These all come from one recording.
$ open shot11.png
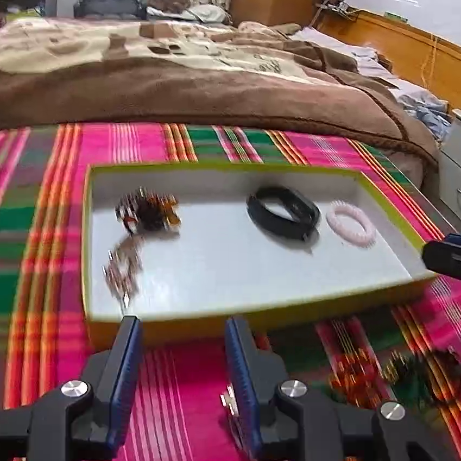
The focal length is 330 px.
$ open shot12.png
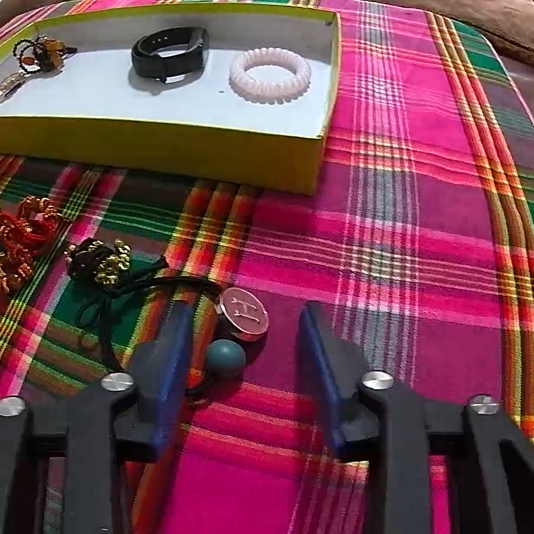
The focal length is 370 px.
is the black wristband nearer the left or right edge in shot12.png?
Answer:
Left.
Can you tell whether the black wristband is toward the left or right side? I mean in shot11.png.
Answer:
Right.
